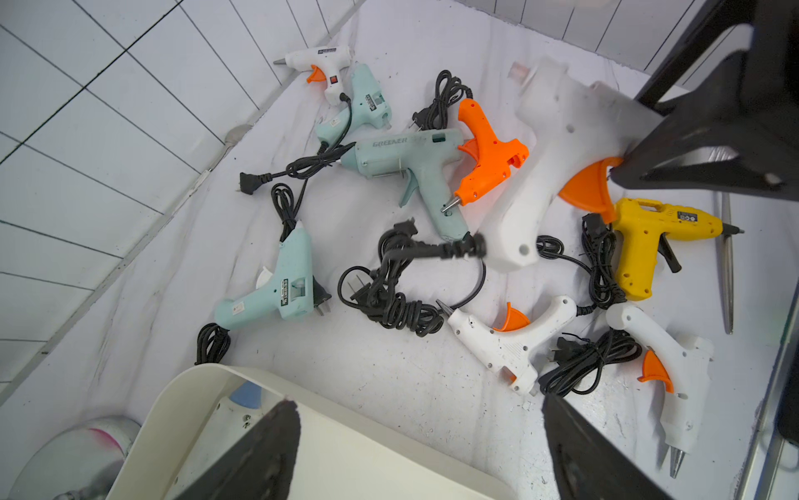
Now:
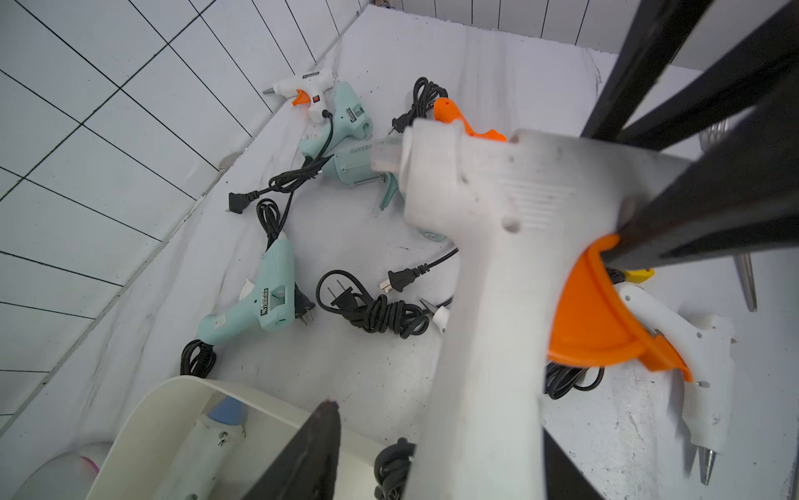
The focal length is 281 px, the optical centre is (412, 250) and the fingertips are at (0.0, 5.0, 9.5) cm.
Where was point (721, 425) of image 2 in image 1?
[693, 431]
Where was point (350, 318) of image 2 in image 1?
[368, 313]
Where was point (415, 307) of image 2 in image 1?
[431, 307]
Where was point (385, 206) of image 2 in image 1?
[404, 204]
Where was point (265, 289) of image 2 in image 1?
[285, 280]
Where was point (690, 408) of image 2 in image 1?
[668, 414]
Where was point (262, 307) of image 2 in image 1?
[282, 298]
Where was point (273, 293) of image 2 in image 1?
[293, 284]
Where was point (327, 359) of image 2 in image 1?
[344, 350]
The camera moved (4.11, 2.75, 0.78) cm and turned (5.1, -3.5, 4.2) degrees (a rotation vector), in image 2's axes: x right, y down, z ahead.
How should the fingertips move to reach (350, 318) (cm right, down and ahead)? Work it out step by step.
Match in image 1: (368, 313)
Lens distortion: small
Without the rotation = (368, 313) rotated by (-5.1, 3.5, -4.2) degrees = (390, 342)
Shift in x = 390 - 350 = 40 px
Pixels from centre = 390 - 412 = -22 px
Depth = (focal length * move right - pixels from centre * move ahead) / shift = (281 * 4.11 - (-22) * 0.78) / 40 = (1154.91 - (-17.16)) / 40 = 1172.07 / 40 = 29.3 cm
Right of the camera ~ -6.4 cm
Down from the camera ~ 6.6 cm
Offset = (right, down, depth) - fingertips = (-6.4, 6.6, 29.3) - (0.0, 5.0, 9.5) = (-6.4, 1.6, 19.8) cm
Between the fingers? no
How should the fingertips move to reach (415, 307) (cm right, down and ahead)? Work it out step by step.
Match in image 1: (431, 307)
Lens distortion: small
Without the rotation = (431, 307) rotated by (-5.1, 3.5, -4.2) degrees = (454, 332)
Shift in x = 454 - 415 = 39 px
Pixels from centre = 454 - 412 = 42 px
Depth = (focal length * move right - pixels from centre * move ahead) / shift = (281 * 4.11 - 42 * 0.78) / 39 = (1154.91 - 32.76) / 39 = 1122.15 / 39 = 28.8 cm
Right of the camera ~ 0.4 cm
Down from the camera ~ 5.5 cm
Offset = (right, down, depth) - fingertips = (0.4, 5.5, 28.8) - (0.0, 5.0, 9.5) = (0.4, 0.5, 19.3) cm
Between the fingers? no
